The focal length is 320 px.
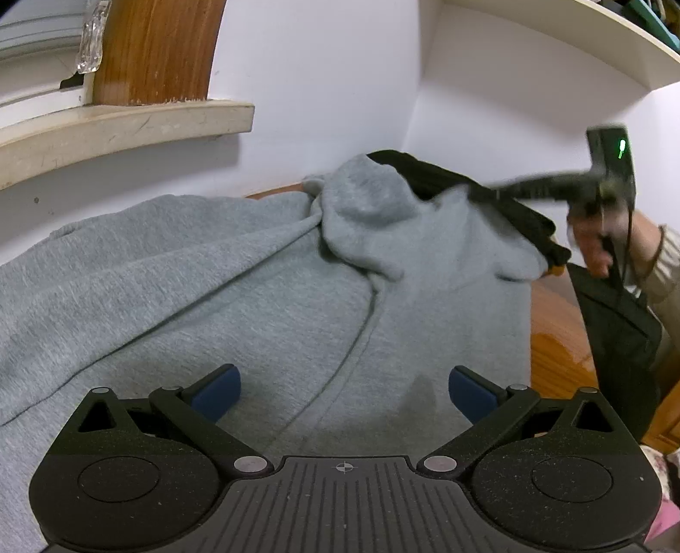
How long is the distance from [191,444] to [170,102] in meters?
0.252

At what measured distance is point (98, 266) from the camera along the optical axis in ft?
0.552

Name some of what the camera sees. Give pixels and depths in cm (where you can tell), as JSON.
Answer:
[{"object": "windowsill", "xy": [121, 129], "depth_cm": 16.6}, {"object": "grey hoodie", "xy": [251, 289], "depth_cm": 20.5}, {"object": "black bag", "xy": [618, 337]}, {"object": "wooden table", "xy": [554, 337], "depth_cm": 25.5}, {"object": "black garment", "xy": [450, 177]}]

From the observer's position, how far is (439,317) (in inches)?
9.07

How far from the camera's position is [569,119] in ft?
1.725

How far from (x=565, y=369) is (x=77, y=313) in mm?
350

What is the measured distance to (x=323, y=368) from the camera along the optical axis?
0.556 ft

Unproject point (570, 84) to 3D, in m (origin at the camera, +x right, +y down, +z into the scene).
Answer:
(0.505, -0.436, 0.488)

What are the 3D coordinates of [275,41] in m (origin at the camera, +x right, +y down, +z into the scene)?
(-0.073, -0.260, 0.285)

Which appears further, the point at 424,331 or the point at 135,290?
the point at 424,331

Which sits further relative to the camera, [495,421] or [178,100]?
[178,100]

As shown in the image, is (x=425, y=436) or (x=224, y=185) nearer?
(x=425, y=436)

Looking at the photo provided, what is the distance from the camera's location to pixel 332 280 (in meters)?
0.237

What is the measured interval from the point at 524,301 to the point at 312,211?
0.749ft

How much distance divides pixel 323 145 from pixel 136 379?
1.370 ft

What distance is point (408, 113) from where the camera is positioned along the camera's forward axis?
26.31 inches

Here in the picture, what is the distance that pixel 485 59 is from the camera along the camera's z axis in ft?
1.818

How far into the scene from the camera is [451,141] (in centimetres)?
68.0
